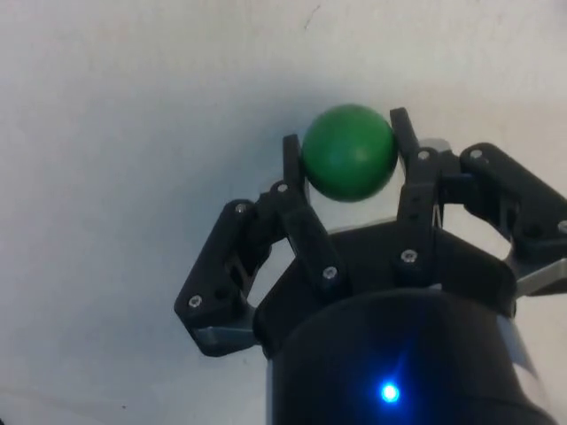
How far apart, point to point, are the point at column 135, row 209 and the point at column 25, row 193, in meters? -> About 0.067 meters
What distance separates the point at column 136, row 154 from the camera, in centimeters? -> About 32.0 centimeters
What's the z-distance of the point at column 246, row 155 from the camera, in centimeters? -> About 32.0 centimeters
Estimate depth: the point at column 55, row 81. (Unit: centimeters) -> About 29.0 centimeters
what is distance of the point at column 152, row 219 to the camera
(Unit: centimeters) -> About 35.2 centimeters
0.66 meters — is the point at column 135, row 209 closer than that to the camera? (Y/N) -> Y
